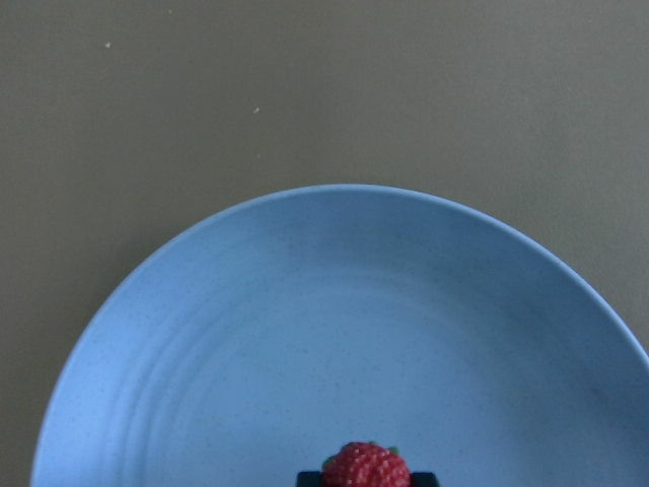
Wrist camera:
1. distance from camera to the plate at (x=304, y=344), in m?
Estimated at 0.190 m.
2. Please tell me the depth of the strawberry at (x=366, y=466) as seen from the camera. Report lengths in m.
About 0.123 m.
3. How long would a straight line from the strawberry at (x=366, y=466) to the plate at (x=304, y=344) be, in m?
Somewhere around 0.072 m.
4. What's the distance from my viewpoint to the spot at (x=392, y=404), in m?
Maybe 0.181 m.
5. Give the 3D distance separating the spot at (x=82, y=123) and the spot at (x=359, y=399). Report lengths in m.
roughly 0.182 m
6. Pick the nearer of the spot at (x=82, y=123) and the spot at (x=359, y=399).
The nearer one is the spot at (x=359, y=399).
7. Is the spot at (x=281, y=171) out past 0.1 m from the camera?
Yep
